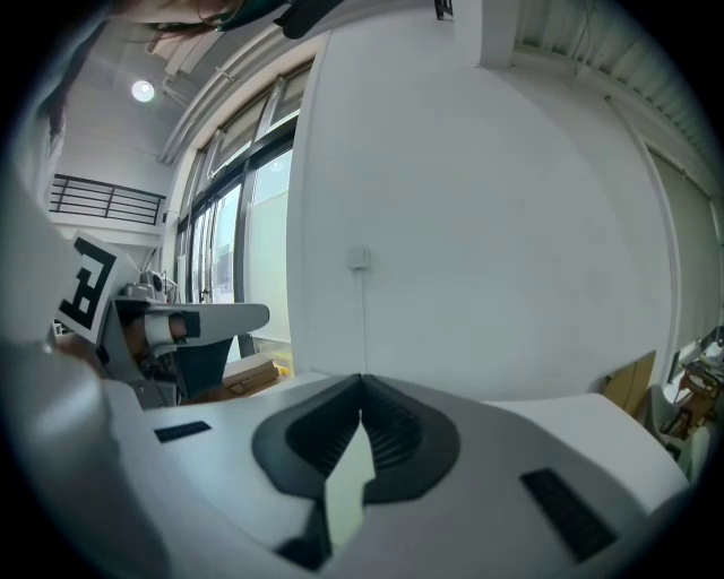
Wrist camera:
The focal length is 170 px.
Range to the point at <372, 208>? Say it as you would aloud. Six hundred forty-six millimetres.
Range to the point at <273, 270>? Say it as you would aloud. One thousand two hundred seventy-one millimetres.
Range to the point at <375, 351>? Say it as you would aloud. Six hundred forty-one millimetres.
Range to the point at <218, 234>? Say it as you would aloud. One thousand six hundred eleven millimetres.
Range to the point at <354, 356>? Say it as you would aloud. Six hundred seventy-one millimetres.
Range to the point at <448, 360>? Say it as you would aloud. Five hundred forty millimetres.
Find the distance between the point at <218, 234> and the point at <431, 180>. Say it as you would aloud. Two thousand two hundred sixty-seven millimetres.
